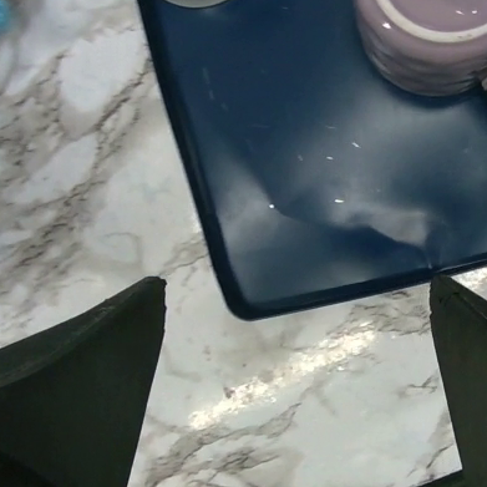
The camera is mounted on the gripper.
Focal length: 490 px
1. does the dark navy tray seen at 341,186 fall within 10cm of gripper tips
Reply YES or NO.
NO
